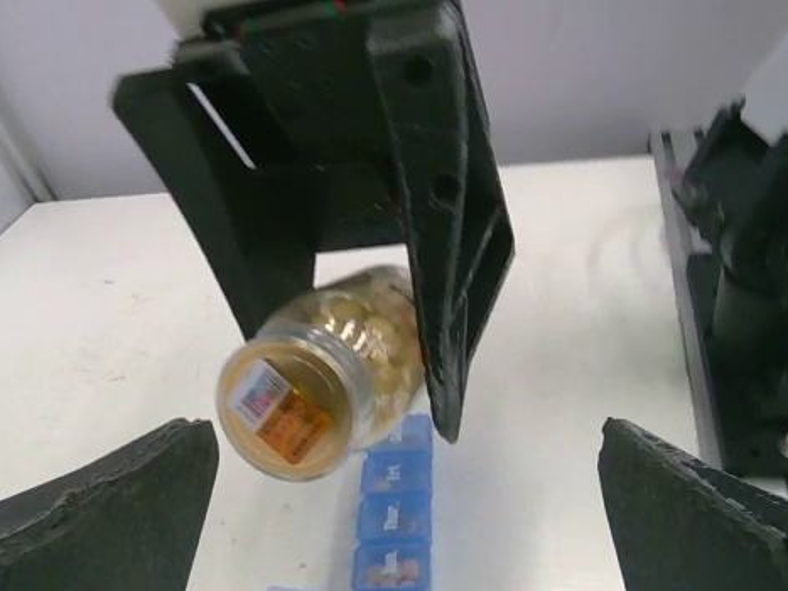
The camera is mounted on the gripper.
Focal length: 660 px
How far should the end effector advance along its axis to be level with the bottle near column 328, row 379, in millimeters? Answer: 19 millimetres.
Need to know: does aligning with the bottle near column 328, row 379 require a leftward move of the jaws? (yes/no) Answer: Yes.
